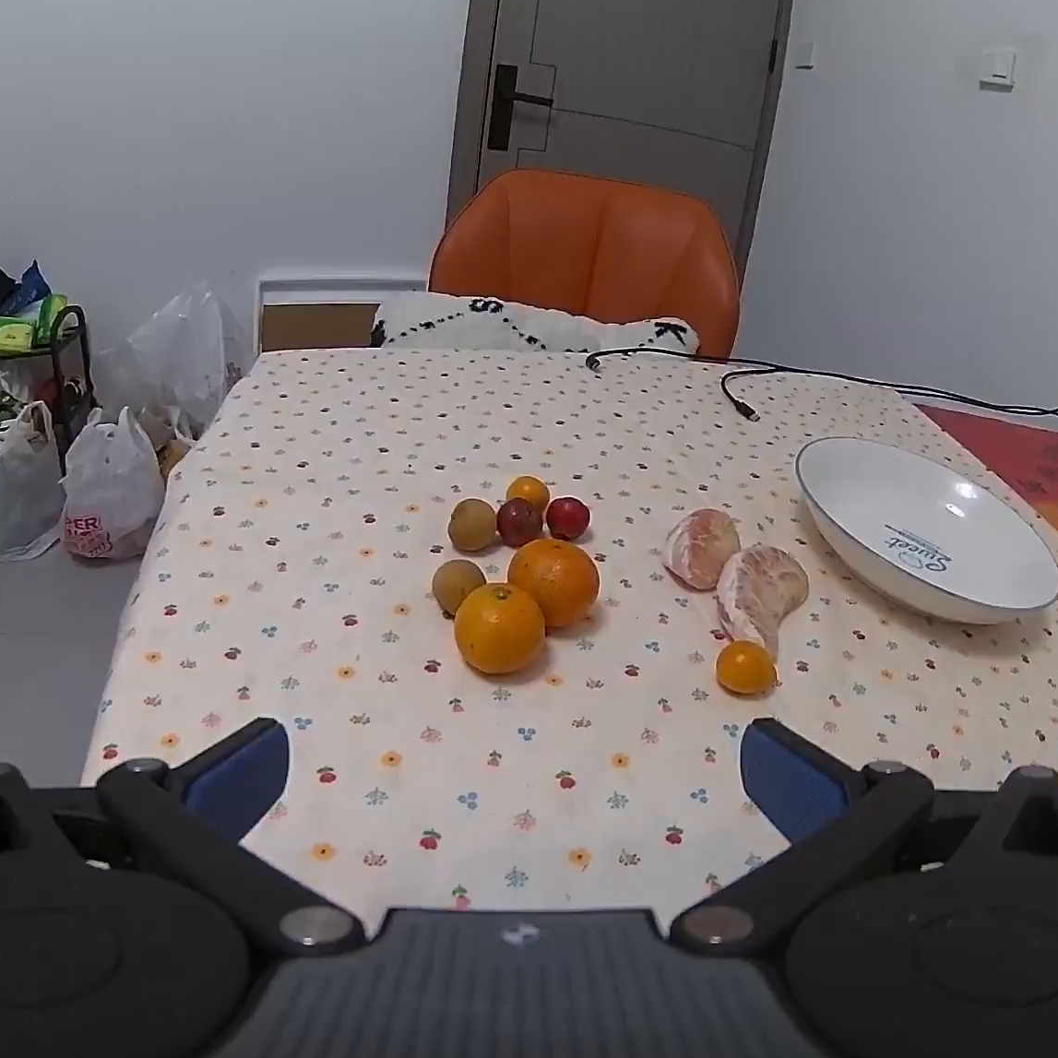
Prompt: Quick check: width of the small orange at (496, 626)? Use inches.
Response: 1.5

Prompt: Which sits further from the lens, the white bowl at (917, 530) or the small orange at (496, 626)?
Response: white bowl

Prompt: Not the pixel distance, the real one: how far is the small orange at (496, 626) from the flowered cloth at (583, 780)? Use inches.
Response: 2.8

